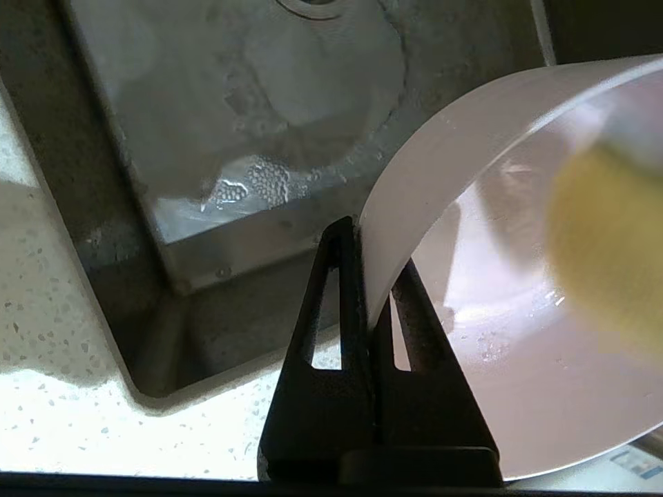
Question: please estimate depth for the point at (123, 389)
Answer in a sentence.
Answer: From where the picture was taken, the point at (123, 389) is about 22.2 cm away.

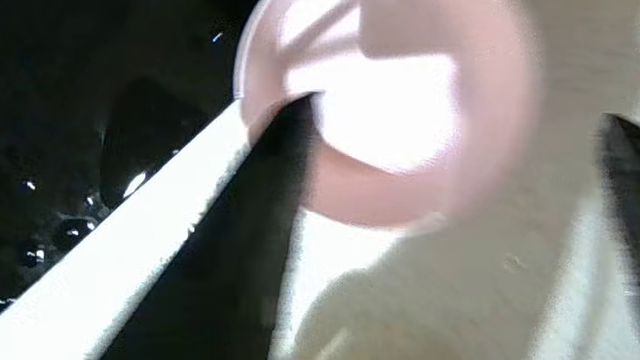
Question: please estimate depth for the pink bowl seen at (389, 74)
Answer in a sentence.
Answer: From where the picture was taken, the pink bowl seen at (389, 74) is about 28.9 cm away.

